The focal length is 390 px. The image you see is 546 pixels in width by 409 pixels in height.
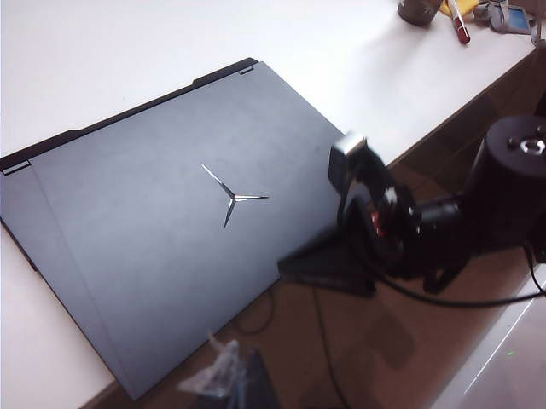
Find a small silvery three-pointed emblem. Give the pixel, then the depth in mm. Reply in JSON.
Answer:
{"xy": [230, 196], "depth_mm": 410}

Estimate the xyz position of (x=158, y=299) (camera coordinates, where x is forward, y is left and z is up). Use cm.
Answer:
(33.5, 10.5, -8.1)

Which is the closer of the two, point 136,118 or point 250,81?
point 136,118

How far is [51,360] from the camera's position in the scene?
30.6 cm

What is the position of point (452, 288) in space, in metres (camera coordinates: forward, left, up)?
(1.375, -0.609, -0.293)

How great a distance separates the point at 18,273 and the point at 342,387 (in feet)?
3.285

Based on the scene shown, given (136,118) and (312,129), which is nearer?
(136,118)

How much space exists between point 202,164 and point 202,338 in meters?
0.185

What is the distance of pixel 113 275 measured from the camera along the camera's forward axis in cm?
33.7

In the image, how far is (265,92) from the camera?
0.513 meters

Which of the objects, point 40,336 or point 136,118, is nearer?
point 40,336

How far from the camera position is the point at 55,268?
0.328 m

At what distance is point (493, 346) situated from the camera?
1.344ft

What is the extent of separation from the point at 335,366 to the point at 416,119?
32.50 inches

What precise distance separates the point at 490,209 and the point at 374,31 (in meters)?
0.530

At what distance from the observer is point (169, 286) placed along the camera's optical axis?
1.127 feet

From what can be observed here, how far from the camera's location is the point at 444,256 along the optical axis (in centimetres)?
30.4

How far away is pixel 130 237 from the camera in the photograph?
359 mm
